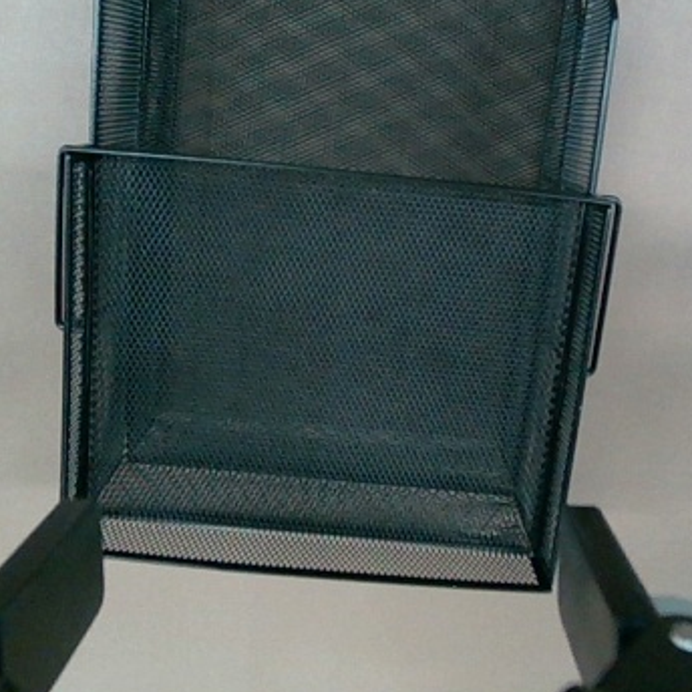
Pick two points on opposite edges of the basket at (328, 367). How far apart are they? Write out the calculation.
Actual size ≈ 25.2 cm
Opposite edges: (66, 349), (579, 394)
Size in the image = sqrt((579 - 66)^2 + (394 - 349)^2) = 515 px
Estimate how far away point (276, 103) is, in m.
0.493
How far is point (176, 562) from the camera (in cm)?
37.7
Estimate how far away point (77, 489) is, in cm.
39.1
